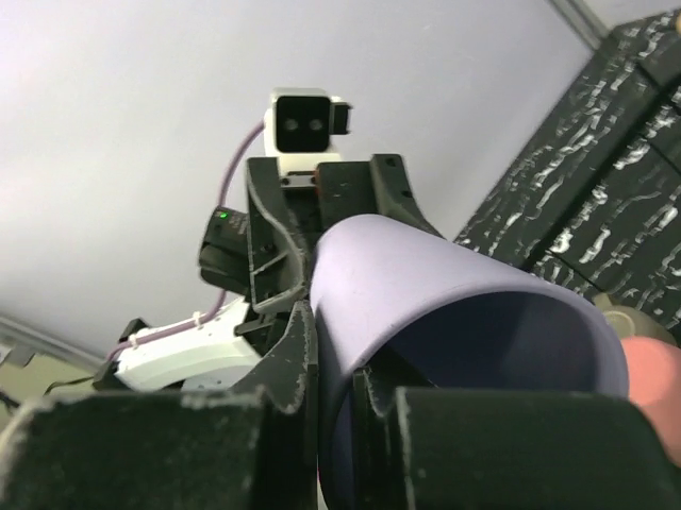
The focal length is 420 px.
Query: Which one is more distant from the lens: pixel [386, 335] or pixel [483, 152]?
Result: pixel [483, 152]
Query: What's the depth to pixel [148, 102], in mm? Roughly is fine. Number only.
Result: 668
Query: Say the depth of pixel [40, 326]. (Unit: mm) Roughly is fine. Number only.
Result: 739
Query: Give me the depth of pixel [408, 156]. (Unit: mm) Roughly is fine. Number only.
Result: 779
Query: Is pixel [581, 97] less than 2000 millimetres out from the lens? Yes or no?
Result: yes
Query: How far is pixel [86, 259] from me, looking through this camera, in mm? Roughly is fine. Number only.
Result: 721
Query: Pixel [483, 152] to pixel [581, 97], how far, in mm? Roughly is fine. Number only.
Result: 183
